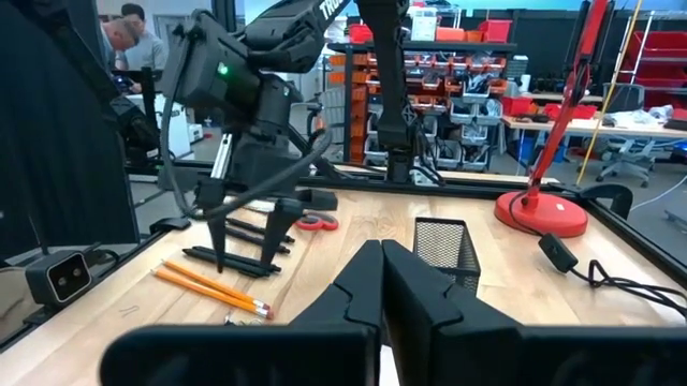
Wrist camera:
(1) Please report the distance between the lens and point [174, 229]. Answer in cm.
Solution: about 56 centimeters
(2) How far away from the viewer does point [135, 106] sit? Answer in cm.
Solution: about 77 centimeters
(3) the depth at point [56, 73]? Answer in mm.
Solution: about 1449 millimeters
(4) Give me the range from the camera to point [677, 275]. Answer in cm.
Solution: about 45 centimeters
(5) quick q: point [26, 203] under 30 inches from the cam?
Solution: no
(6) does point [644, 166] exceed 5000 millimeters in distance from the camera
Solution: no
